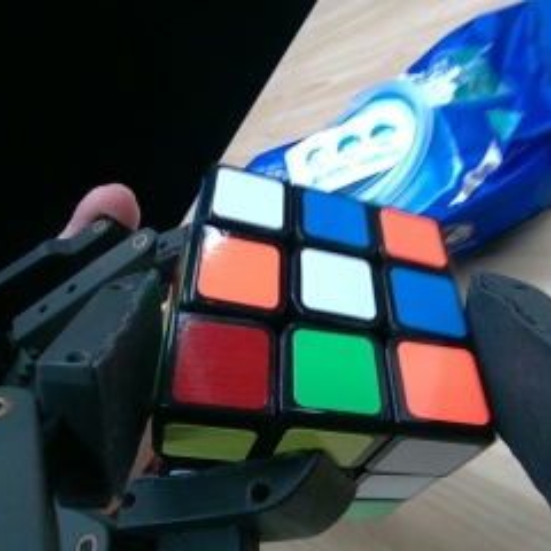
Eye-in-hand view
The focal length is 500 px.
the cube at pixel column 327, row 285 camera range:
9.6 cm
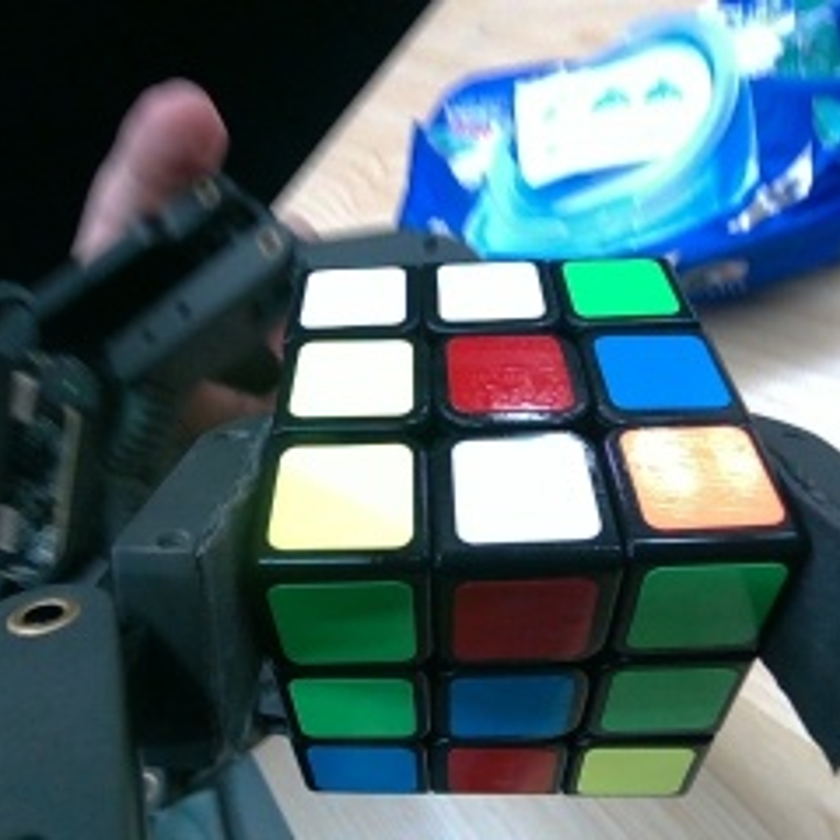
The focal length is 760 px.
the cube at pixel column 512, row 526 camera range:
7.8 cm
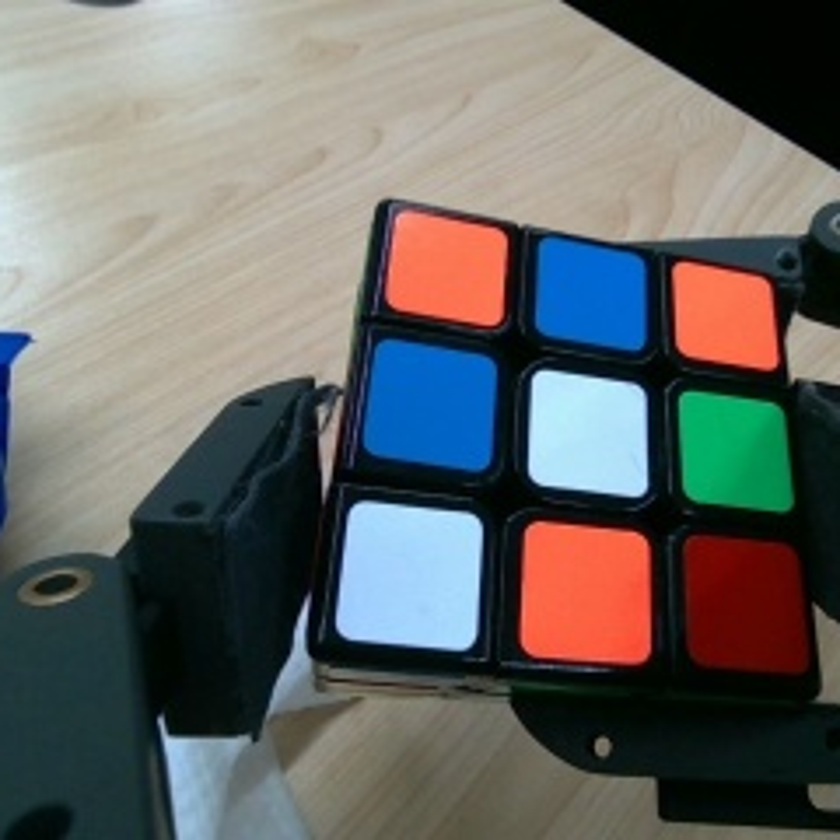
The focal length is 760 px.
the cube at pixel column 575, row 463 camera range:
8.5 cm
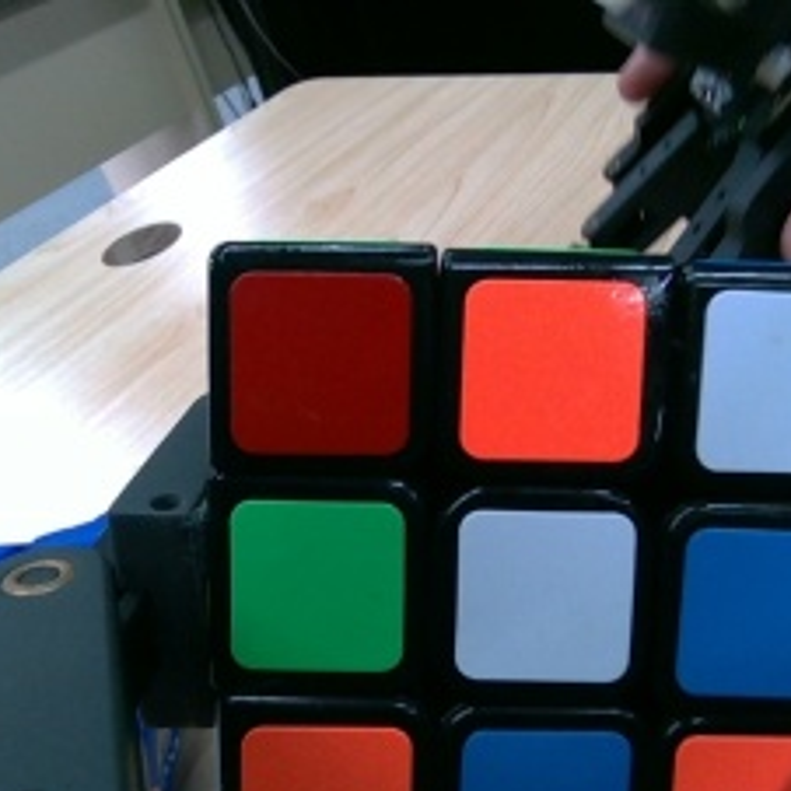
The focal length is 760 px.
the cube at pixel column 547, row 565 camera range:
7.0 cm
